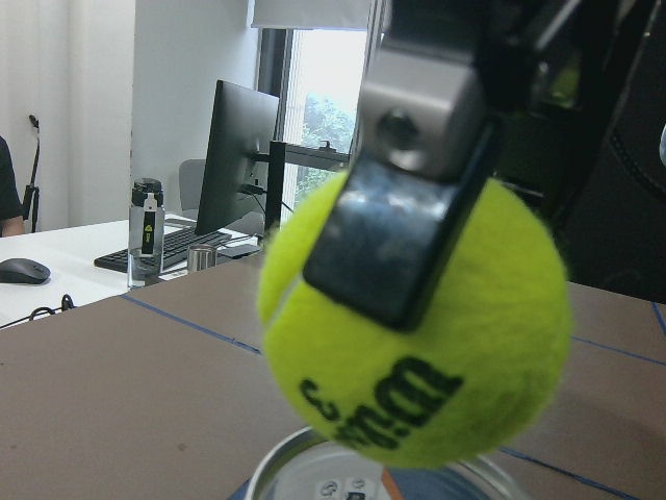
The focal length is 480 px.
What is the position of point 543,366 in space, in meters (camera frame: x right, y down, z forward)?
(0.038, 0.021, 0.088)

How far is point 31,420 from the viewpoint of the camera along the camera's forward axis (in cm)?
44.8

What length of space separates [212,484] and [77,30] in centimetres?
237.1

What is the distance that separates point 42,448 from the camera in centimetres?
41.5

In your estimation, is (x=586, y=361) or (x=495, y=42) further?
(x=586, y=361)

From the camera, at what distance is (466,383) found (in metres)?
0.086

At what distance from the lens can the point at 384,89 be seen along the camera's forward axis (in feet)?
0.238

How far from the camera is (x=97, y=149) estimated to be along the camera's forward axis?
2.245 m

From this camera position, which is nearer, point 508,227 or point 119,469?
point 508,227

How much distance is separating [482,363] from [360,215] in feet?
0.111

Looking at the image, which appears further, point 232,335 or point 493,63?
point 232,335

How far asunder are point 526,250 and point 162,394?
504 millimetres

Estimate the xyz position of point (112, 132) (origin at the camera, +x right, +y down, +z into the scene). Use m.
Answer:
(-0.999, -0.543, 2.190)

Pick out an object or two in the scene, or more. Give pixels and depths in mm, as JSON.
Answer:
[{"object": "ball", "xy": [416, 345], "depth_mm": 83}]

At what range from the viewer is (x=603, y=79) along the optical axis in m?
0.129

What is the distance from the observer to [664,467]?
0.507m

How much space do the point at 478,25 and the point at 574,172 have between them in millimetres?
99

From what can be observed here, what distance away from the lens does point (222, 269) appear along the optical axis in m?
0.934
